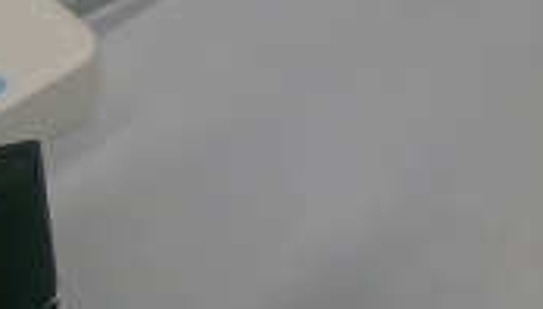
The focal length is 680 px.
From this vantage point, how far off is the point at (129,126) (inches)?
The estimated depth of the point at (129,126) from the camera is 9.2 inches.
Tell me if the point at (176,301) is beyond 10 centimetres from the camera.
yes
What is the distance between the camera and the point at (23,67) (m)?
Seen from the camera, the point at (23,67) lies at a depth of 0.200 metres.
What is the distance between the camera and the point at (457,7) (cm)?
The camera is separated from the point at (457,7) by 30.7 centimetres.
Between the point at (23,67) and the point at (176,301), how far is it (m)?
The distance separating the point at (176,301) and the point at (23,67) is roughly 0.081 metres.
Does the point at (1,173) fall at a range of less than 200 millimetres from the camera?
yes
